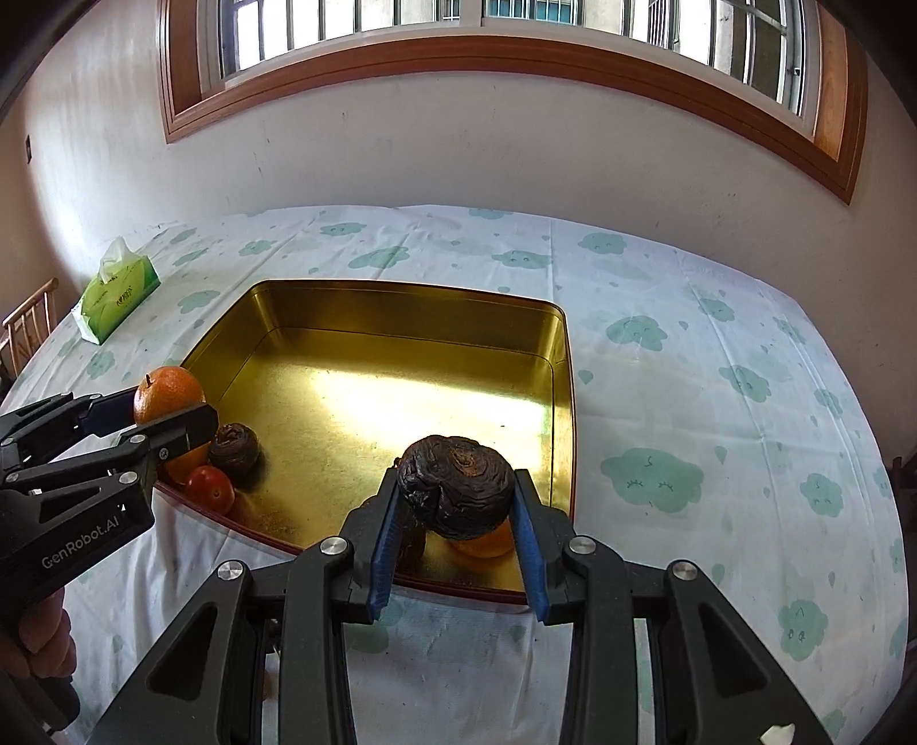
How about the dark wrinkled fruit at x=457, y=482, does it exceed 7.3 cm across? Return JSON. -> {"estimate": false}
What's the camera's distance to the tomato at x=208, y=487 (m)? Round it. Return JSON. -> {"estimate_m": 0.15}
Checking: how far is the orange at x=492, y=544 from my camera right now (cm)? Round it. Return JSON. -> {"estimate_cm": 15}
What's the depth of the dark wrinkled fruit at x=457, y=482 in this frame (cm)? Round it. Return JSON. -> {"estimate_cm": 10}
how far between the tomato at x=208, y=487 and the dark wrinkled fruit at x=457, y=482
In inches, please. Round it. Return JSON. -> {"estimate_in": 6}
